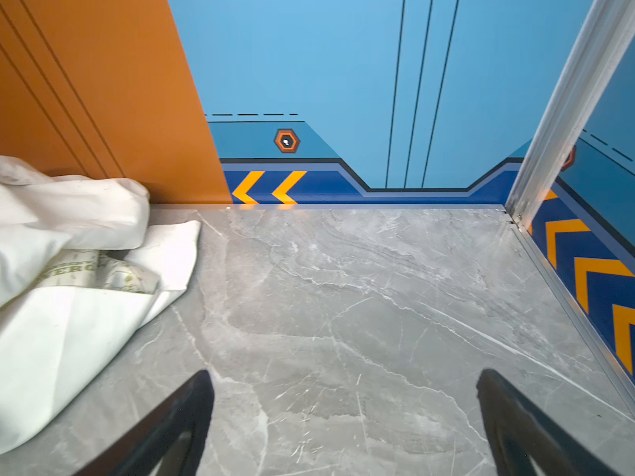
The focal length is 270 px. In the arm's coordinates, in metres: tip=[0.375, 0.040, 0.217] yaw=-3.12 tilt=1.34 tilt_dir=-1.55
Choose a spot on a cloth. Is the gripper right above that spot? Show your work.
Cloth: pixel (64, 301)
Going straight down, the gripper lands: below the image
Error right in the image ~ -0.309 m
Error up in the image ~ 0.142 m
Image right, in the arm's axes = (cos(yaw), sin(yaw)) = (cos(-3.12), sin(-3.12)) = (-1.000, -0.022)
Image up, in the arm's axes = (-sin(yaw), cos(yaw)) = (0.022, -1.000)
Move = error right * image right + error up * image up = -0.309 * (-1.000, -0.022) + 0.142 * (0.022, -1.000) = (0.312, -0.135) m
Target = tip + move = (0.375, 0.040) + (0.312, -0.135) = (0.687, -0.095) m
Distance to move = sqrt(0.312**2 + (-0.135)**2) = 0.340 m
Lined up (within 0.02 m)? 0.340 >= 0.02, so no
